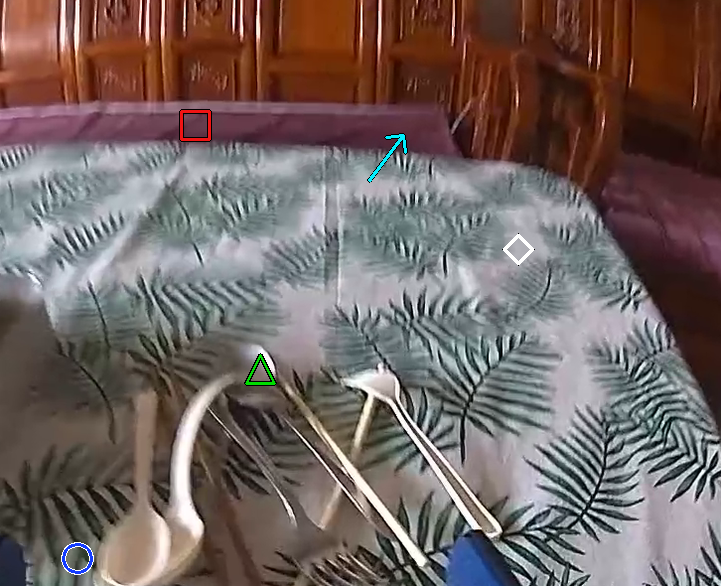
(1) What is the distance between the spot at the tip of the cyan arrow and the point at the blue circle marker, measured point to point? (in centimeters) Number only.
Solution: 104.3
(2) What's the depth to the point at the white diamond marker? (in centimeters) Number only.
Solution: 58.8
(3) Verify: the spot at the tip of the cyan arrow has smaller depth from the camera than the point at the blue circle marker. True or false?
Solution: False.
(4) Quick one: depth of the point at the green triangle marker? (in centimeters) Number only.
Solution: 38.2
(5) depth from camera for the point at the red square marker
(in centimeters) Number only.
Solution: 116.2
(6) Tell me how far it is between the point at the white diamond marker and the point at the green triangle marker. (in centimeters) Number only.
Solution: 31.5
